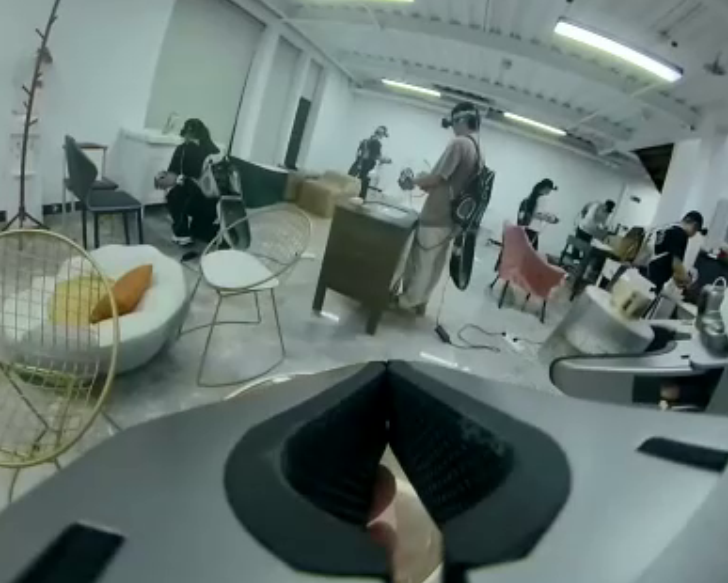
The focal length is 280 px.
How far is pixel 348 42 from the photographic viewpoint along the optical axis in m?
3.517

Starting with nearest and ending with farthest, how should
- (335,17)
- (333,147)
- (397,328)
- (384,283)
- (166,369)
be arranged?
(166,369) → (384,283) → (397,328) → (335,17) → (333,147)

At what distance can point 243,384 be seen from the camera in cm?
127.0

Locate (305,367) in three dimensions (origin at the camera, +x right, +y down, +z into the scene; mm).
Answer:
(-297, 395, 1479)

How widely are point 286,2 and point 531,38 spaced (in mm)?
3145

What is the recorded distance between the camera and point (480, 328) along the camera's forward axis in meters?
2.326

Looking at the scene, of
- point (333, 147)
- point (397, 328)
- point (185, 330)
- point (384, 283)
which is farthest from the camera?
point (333, 147)

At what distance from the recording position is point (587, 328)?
0.176 m

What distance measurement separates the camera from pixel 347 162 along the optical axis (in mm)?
4907

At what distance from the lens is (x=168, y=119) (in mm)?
2375

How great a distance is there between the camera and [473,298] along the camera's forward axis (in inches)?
111.97

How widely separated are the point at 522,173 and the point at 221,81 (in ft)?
16.795

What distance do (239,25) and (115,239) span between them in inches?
120.64

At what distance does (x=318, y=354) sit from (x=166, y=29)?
10.787 ft

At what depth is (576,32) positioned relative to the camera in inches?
49.91

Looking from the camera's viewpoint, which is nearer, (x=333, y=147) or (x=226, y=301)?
(x=226, y=301)

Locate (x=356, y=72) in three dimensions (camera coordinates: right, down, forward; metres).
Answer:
(-0.177, -3.862, 4.113)

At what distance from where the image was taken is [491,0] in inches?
63.42

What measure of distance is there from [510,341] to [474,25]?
3297 mm

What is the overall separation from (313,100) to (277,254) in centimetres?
369.4

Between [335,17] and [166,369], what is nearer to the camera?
[166,369]

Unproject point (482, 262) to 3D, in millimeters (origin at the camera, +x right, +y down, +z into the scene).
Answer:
(1817, -405, 4167)

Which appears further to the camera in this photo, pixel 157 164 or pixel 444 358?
pixel 157 164
